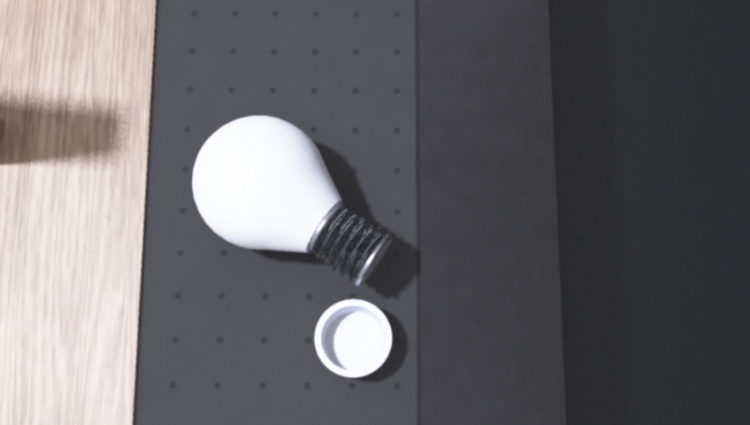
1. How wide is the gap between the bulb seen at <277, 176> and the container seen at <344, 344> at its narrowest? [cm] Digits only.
0.7
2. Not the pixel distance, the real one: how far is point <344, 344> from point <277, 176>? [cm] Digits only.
8.2
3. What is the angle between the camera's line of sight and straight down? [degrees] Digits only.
14
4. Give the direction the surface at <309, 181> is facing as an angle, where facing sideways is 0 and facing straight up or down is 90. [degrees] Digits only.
50
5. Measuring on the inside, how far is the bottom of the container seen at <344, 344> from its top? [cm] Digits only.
1.2
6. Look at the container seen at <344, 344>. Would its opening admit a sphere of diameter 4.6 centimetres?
no
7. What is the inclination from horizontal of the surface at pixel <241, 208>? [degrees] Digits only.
37
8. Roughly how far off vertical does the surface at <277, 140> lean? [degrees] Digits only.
59
